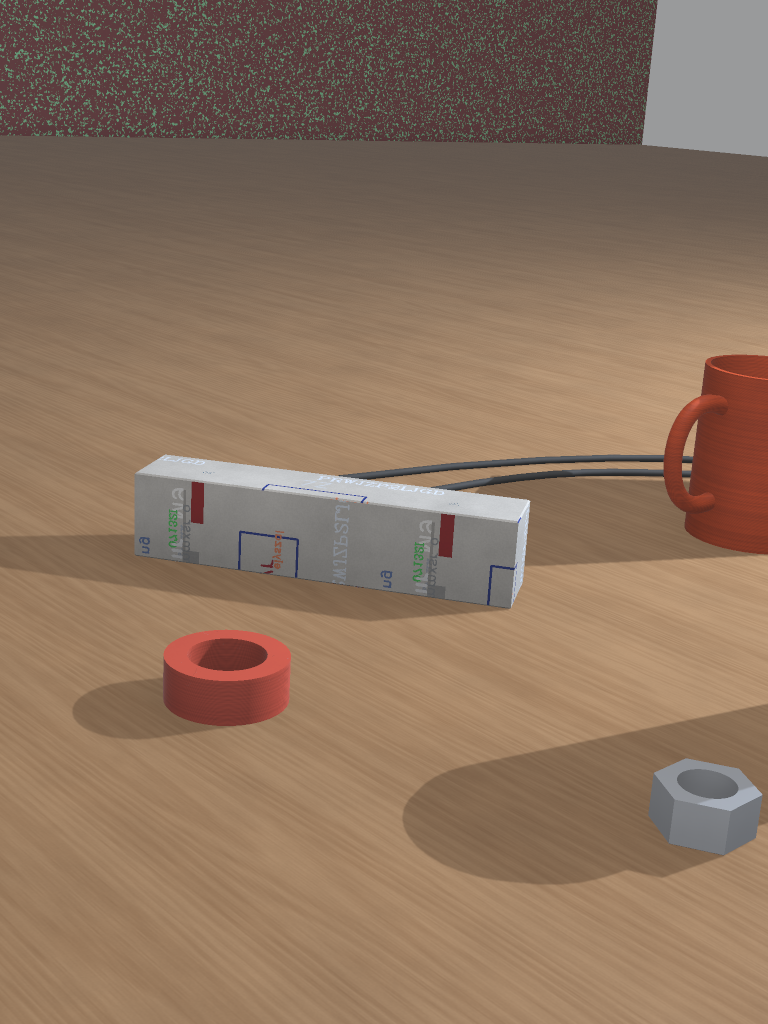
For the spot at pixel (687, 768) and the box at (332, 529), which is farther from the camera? the box at (332, 529)
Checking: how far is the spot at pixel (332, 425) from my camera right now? 99.4 centimeters
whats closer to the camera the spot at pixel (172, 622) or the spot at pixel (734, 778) the spot at pixel (734, 778)
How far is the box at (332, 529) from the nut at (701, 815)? 27.0 centimeters
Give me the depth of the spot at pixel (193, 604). 65.3 centimeters
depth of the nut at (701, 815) 46.3 centimeters
